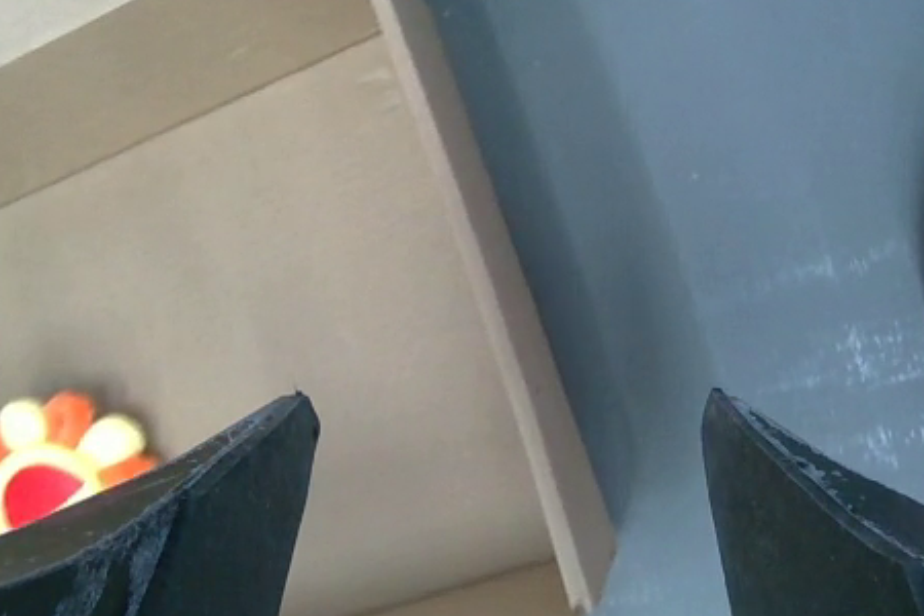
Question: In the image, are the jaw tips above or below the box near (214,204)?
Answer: Below.

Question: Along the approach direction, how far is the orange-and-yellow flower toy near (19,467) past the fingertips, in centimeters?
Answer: 4.6 centimeters.

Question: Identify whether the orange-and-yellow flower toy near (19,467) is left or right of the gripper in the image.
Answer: Left.

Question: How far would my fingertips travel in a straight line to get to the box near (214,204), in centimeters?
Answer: 17.3 centimeters.

